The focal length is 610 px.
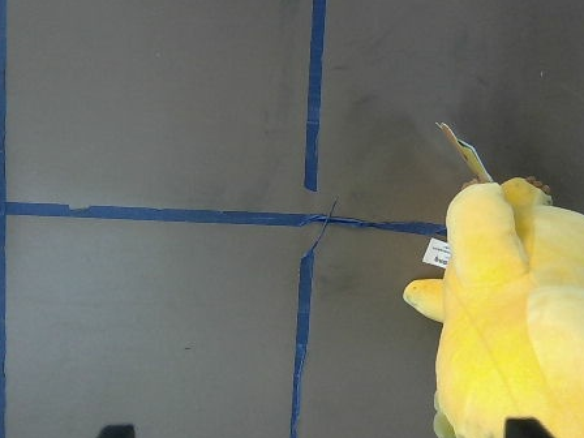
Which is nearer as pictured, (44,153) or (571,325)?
(571,325)

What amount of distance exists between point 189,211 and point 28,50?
17.5 cm

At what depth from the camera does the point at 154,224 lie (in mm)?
475

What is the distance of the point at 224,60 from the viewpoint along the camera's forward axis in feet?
1.523

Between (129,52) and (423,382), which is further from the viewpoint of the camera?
(423,382)

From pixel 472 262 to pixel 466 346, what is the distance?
0.049 meters

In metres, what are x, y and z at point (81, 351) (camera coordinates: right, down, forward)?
(-0.170, 0.107, 0.484)

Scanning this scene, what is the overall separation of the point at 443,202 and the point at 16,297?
13.73 inches

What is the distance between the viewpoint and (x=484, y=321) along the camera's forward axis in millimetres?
334

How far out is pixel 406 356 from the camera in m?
0.494

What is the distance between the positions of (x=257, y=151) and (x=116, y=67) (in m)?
0.126

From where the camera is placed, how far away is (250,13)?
46.1 centimetres

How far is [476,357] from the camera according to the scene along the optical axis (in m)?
0.327

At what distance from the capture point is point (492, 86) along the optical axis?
1.557 feet

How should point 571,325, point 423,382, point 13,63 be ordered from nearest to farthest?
point 571,325
point 13,63
point 423,382

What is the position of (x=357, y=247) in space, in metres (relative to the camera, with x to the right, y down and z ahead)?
(0.052, 0.022, 0.483)

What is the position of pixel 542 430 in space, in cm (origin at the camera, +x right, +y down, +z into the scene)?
(5.7, 4.8, 13.9)

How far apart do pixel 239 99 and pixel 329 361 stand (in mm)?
221

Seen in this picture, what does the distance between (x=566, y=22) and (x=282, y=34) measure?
8.62 inches

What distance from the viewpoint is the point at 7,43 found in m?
0.456

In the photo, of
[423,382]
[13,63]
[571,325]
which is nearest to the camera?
[571,325]

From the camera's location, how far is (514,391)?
1.002ft
